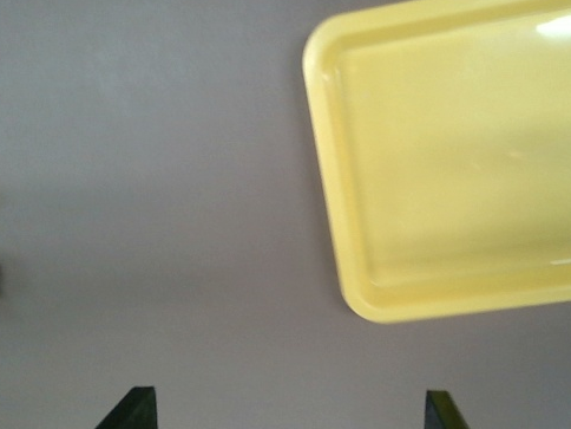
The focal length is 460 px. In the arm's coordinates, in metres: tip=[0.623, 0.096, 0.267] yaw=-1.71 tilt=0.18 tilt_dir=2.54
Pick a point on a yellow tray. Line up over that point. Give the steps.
Yellow tray: at (506, 129)
Going straight down, the gripper lands at: (332, 223)
Error right in the picture ≈ 0.148 m
Error up in the picture ≈ 0.079 m
Picture right, in the arm's axes = (cos(yaw), sin(yaw)) = (cos(-1.71), sin(-1.71)) = (-0.139, -0.990)
Picture up, in the arm's axes = (-sin(yaw), cos(yaw)) = (0.990, -0.139)
Move = error right × picture right + error up × picture up = 0.148 × (-0.139, -0.990) + 0.079 × (0.990, -0.139) = (0.058, -0.158) m
Goal = tip + move = (0.623, 0.096) + (0.058, -0.158) = (0.681, -0.062) m
Distance to move = √(0.058² + (-0.158)²) = 0.168 m
Lined up to begin with (within 0.02 m)? 0.168 ≥ 0.02, so no
